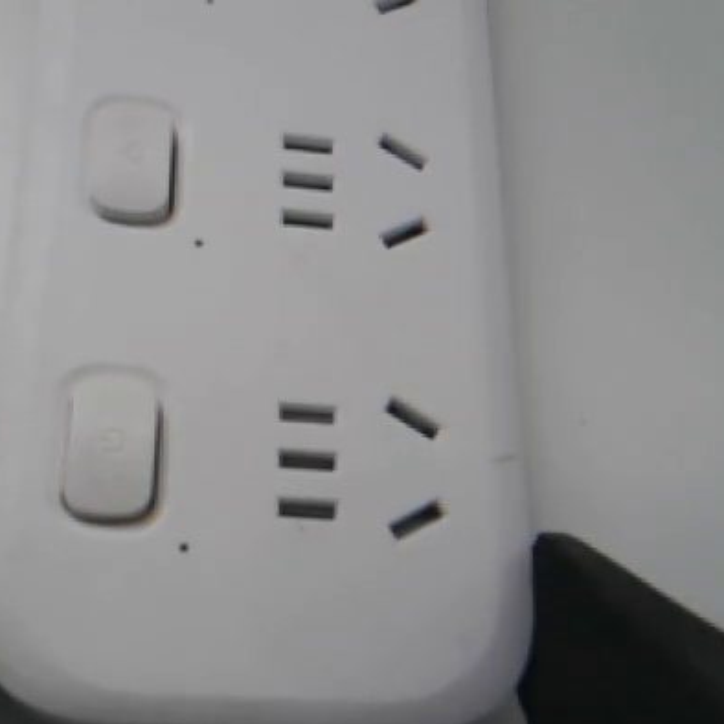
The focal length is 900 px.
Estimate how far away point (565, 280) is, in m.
0.166
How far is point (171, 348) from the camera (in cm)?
11.9
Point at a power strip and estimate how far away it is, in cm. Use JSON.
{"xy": [254, 519], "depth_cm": 11.3}
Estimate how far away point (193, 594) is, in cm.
10.9
